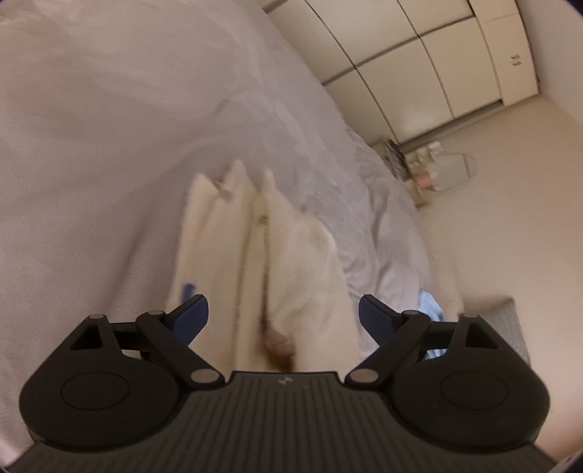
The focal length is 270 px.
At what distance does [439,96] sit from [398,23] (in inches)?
31.20

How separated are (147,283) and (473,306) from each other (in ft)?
5.587

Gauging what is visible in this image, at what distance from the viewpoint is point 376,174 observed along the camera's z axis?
46.44 inches

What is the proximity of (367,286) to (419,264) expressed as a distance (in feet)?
1.566

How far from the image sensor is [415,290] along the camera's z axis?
2.834 feet

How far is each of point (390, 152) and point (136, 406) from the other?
7.926ft

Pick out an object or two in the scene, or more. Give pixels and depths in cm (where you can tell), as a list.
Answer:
- blue cloth (432,309)
- white bed (91,163): 17.4 cm
- grey cushion (510,327): 104.7 cm
- cream fleece garment (302,276): 27.4 cm

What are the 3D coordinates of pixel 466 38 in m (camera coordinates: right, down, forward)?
(1.532, -1.674, 1.418)

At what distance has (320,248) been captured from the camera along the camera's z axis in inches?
13.48

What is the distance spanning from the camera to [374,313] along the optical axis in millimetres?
118

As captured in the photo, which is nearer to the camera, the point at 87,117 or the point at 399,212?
the point at 87,117

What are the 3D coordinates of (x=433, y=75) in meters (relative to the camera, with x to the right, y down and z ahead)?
(1.292, -1.408, 1.801)

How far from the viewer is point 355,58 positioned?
185.0 cm

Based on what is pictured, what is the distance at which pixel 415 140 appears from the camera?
234.1 centimetres

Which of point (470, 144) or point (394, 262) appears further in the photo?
point (470, 144)

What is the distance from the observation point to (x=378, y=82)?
77.84 inches

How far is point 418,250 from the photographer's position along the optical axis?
1.031m

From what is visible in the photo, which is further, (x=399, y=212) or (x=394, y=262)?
(x=399, y=212)
